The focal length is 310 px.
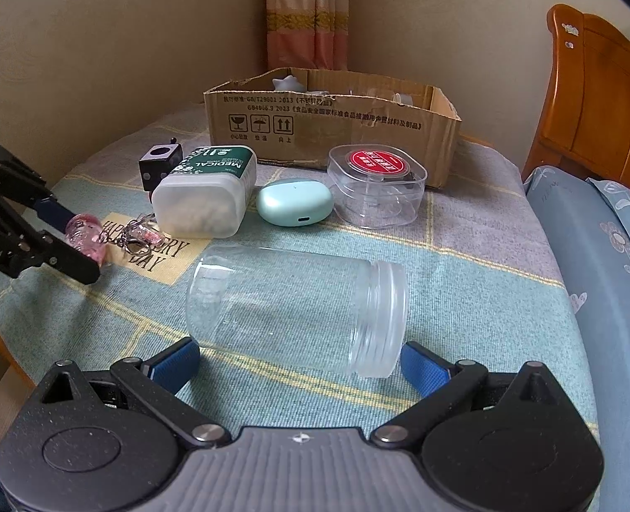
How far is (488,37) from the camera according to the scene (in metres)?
0.737

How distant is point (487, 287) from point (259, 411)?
0.168 m

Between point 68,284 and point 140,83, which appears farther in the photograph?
point 140,83

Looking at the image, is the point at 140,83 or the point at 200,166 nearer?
the point at 200,166

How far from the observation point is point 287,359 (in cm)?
13.2

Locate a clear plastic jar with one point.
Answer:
[295,310]

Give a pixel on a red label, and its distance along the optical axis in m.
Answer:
(378, 163), 0.233 m

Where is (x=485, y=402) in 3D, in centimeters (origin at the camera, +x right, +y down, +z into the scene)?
(5.5, 4.5, 8.0)

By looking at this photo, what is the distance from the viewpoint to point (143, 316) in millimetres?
159

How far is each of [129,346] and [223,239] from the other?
0.329 ft

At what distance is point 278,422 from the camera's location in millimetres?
122

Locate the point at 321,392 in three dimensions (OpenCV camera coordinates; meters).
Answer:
(0.004, 0.063, 0.135)

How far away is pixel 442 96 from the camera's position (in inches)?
13.60

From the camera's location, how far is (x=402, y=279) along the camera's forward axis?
12.9cm

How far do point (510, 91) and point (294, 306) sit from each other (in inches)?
45.68

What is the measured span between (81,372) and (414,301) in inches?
6.78

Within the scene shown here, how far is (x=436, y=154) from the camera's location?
25.8cm

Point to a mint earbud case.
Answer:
(294, 202)

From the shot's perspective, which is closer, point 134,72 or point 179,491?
point 179,491

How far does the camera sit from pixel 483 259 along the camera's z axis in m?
0.217
